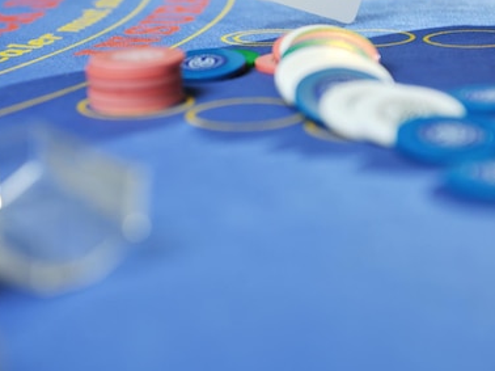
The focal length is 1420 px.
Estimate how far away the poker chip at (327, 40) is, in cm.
71.3
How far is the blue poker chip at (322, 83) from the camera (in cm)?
64.9
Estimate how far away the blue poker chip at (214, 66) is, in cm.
72.5
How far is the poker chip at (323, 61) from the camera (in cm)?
67.4
